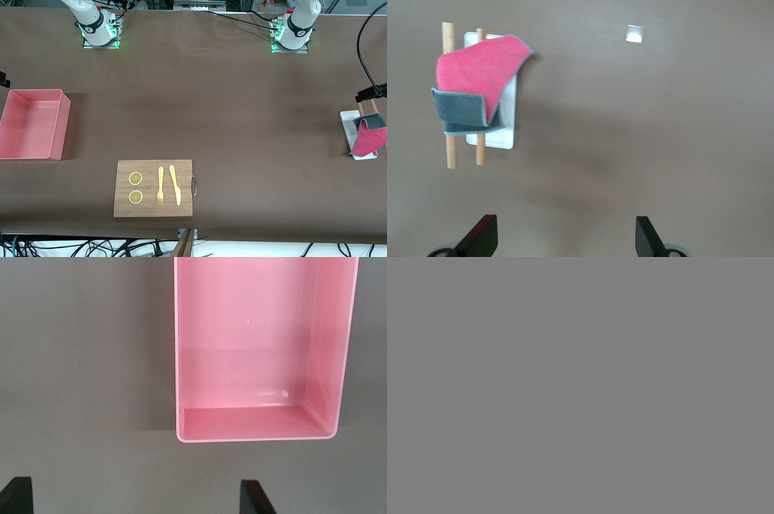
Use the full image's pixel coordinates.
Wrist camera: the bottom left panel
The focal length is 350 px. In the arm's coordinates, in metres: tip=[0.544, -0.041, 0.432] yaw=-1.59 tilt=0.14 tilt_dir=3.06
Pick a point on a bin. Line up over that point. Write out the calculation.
Bin: pixel (335, 320)
Spot straight below the gripper: (156, 327)
Error right in the image ≈ 0.262 m
Error up in the image ≈ 0.021 m
Image right, in the arm's axes = (cos(yaw), sin(yaw)) = (cos(-1.59), sin(-1.59)) = (-0.019, -1.000)
Image up, in the arm's axes = (-sin(yaw), cos(yaw)) = (1.000, -0.019)
Move = error right × image right + error up × image up = 0.262 × (-0.019, -1.000) + 0.021 × (1.000, -0.019) = (0.016, -0.262) m
Goal = tip + move = (0.544, -0.041) + (0.016, -0.262) = (0.560, -0.303) m
Distance to move = √(0.016² + (-0.262)²) = 0.262 m
Lined up before moving (within 0.02 m)? 0.262 ≥ 0.02, so no
